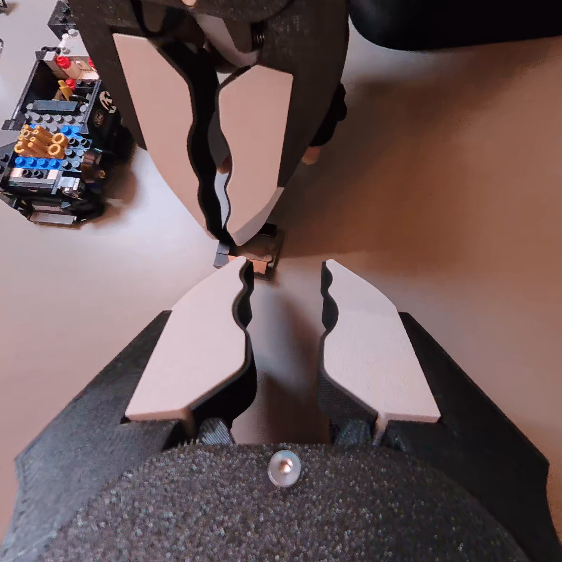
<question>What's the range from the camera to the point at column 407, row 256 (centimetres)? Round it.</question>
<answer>15 cm</answer>
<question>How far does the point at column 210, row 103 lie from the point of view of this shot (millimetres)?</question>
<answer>115 mm</answer>
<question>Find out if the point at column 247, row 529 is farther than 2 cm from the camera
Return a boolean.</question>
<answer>true</answer>
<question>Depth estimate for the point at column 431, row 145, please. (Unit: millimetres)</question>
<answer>169 mm</answer>
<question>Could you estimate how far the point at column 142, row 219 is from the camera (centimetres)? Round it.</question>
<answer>18 cm</answer>
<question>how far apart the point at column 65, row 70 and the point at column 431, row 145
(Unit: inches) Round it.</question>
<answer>10 in</answer>
